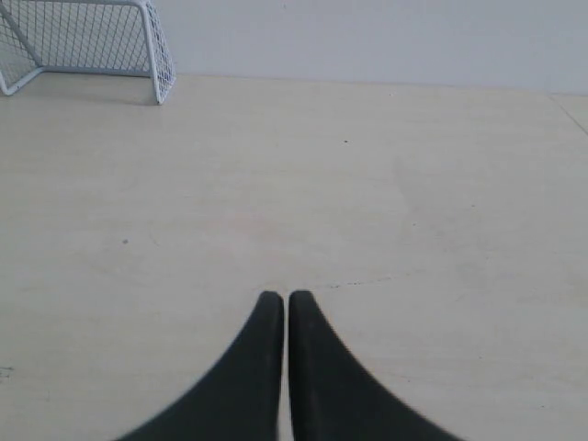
**Which is nearer to the camera, would you say: the goal at 87,46 or the point at 461,278?**
The point at 461,278.

**For the log: distance between the point at 353,226 and the goal at 87,46 in centimetres? Roughly is fine. Write numbers in words.**
Forty-five centimetres.

**distance from camera to the point at 353,226 in centimetres? Roughly is fine. Write numbers in words.**
Forty-one centimetres.

**Distance from camera: which is greater, the point at 269,144 or the point at 102,180?**
The point at 269,144.

**In terms of distance from the camera, does the point at 576,28 exceed the point at 19,230? Return a boolean.**
True

**What's the distance to the point at 422,144 from the camera position in centimetres? Roughly is fine. Write numbers in words.**
Fifty-three centimetres.

